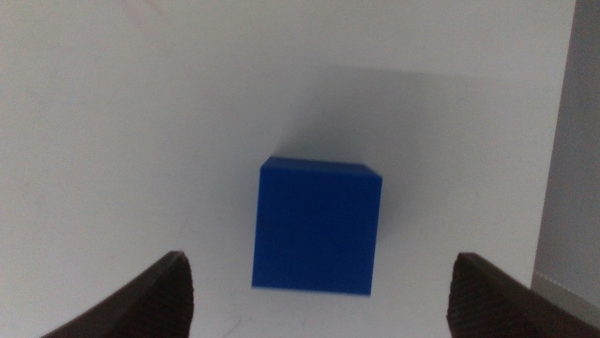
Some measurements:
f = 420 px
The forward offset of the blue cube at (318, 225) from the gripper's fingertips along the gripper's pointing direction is 4.9 centimeters.
